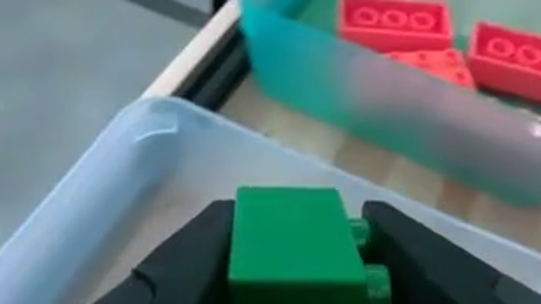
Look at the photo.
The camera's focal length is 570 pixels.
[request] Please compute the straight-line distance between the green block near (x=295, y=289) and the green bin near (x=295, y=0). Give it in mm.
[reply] 285
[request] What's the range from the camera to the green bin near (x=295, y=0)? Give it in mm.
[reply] 341
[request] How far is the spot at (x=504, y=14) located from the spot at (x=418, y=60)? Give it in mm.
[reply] 74
